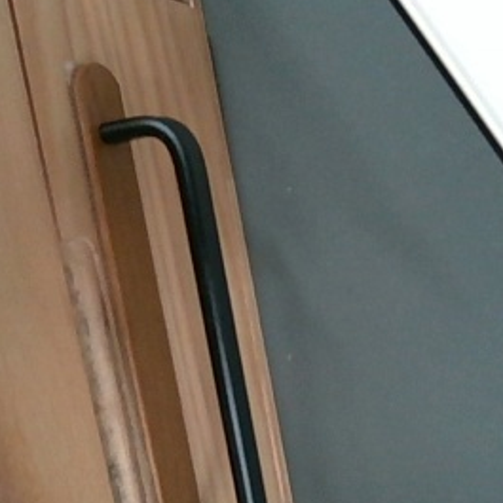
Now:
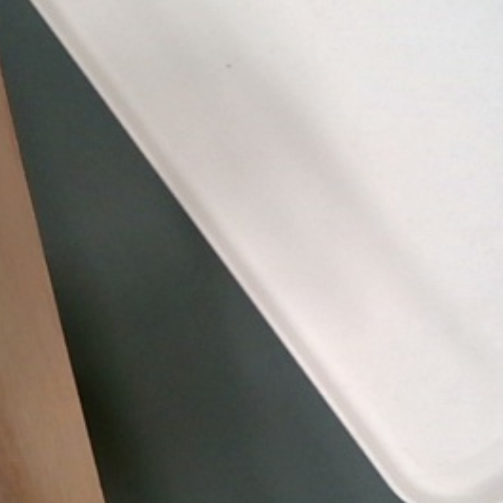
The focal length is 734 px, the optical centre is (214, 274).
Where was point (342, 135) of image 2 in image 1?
out of view
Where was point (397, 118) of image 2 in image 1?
out of view
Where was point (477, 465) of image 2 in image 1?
out of view
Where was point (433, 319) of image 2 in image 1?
out of view
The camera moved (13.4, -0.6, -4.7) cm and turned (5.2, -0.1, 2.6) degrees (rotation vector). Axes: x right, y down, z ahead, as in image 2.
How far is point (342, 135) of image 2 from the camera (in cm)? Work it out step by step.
Match in image 1: out of view, so can't triangulate
Estimated depth ≈ 34.9 cm
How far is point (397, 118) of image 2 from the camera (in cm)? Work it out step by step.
Match in image 1: out of view, so can't triangulate
Estimated depth ≈ 33.9 cm
